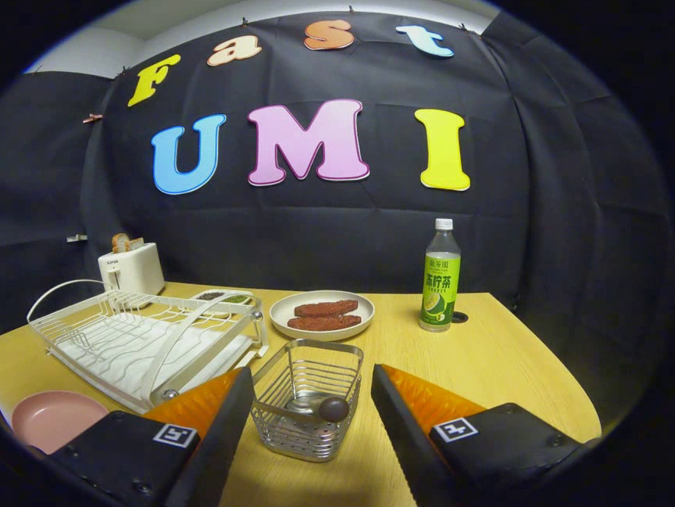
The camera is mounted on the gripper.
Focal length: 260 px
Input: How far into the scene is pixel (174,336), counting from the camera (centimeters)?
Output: 19.0 centimeters
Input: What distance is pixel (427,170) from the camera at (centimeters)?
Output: 67.3 centimeters
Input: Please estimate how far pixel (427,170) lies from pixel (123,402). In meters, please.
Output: 0.856 meters
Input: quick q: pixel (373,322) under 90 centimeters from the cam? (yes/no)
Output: yes
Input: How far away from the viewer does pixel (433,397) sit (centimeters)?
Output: 9.6 centimeters
